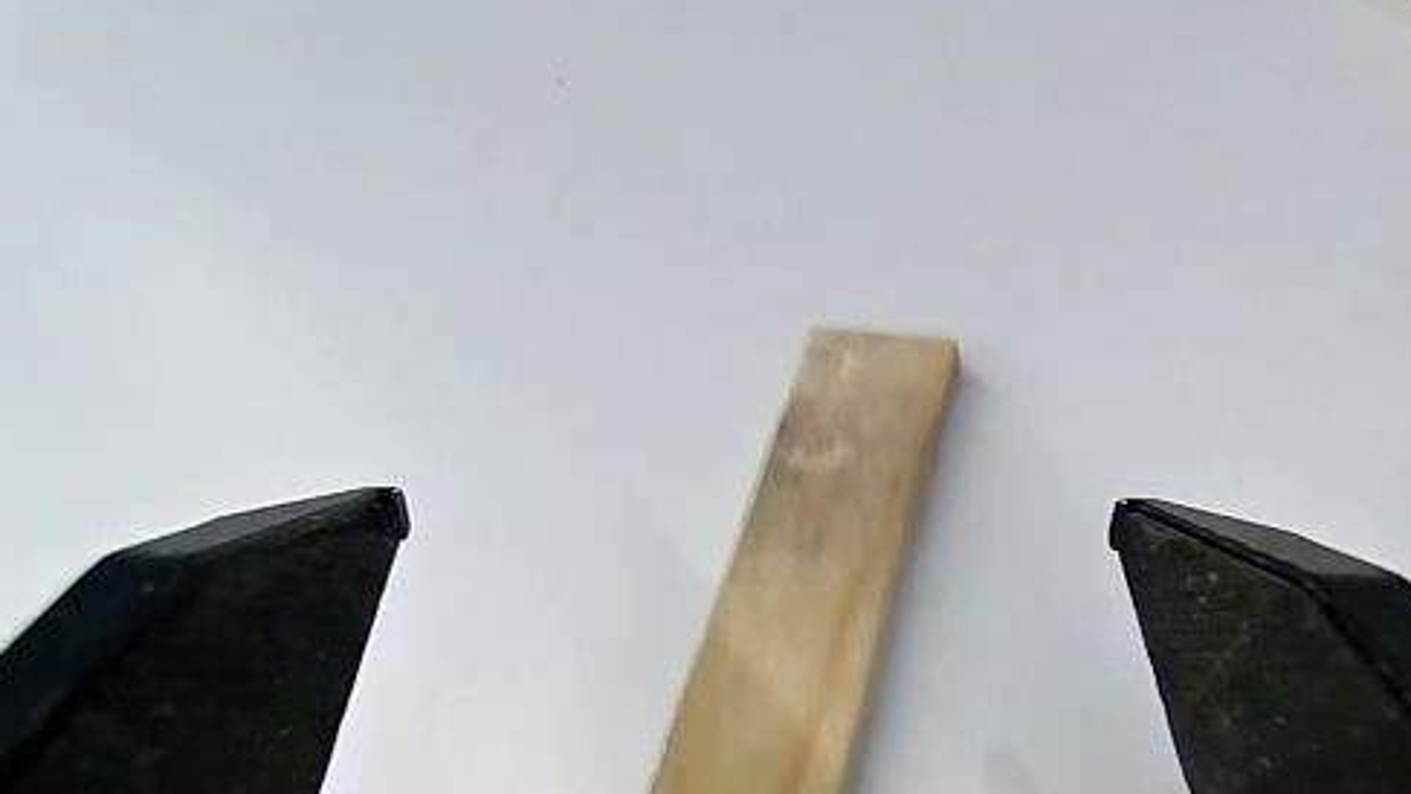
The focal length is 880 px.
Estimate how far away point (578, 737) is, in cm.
12.9
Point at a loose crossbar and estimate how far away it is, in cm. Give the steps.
Position in the image: (780, 673)
Opposite edges: (684, 685), (859, 747)
Size in the image = sqrt((859 - 684)^2 + (747 - 685)^2) = 186 px
Real size: about 2.6 cm
Distance = focal length * real size / size in the image = 880 * 2.6 / 186 = 12.3 cm
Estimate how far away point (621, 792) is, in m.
0.124
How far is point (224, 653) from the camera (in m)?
0.069
